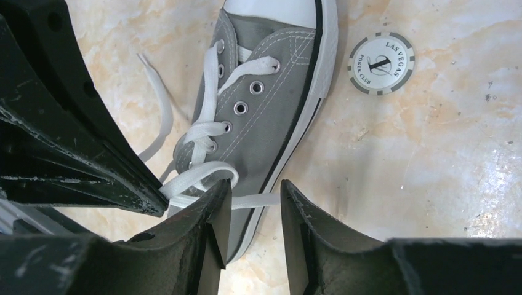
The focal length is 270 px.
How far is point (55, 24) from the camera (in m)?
0.11
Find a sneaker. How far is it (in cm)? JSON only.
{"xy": [271, 55], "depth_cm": 16.2}
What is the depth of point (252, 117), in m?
0.17
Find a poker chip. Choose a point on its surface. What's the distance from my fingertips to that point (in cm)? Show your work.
Where the fingertips would meet: pixel (254, 186), depth ≈ 14.9 cm
Poker chip: pixel (381, 64), depth ≈ 17.1 cm
Ahead = object depth - fingertip depth = 17.1 - 14.9 = 2.2 cm
Right of the fingertips ≈ 8.2 cm
Down from the fingertips ≈ -7.6 cm
Straight-line distance = √(ahead² + right² + down²) = √(2.2² + 8.2² + (-7.6)²) = 11.4 cm
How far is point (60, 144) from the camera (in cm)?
11.7
